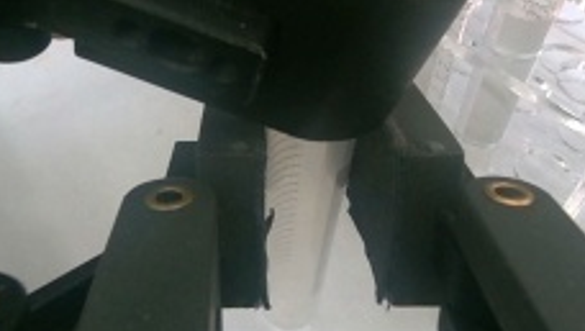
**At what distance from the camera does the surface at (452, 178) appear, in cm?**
8.8 cm

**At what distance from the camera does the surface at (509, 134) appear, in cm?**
16.9 cm

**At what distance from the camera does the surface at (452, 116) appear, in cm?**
18.3 cm

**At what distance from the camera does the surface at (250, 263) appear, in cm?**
9.1 cm

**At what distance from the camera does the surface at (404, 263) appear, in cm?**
9.4 cm

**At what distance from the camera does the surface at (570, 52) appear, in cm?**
15.5 cm

